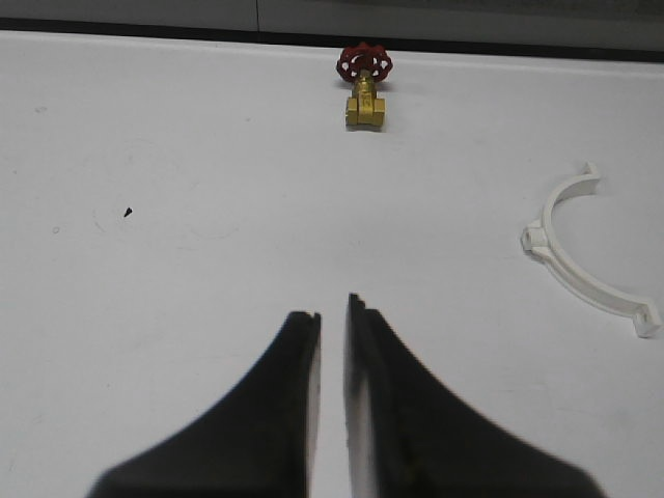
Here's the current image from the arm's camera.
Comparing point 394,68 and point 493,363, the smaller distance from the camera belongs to point 493,363.
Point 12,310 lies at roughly 13.4 in from the camera.
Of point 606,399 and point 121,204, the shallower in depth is point 606,399.
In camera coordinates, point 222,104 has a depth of 18.8 in.
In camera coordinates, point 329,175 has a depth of 17.0 in.
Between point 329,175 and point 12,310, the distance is 9.8 in.
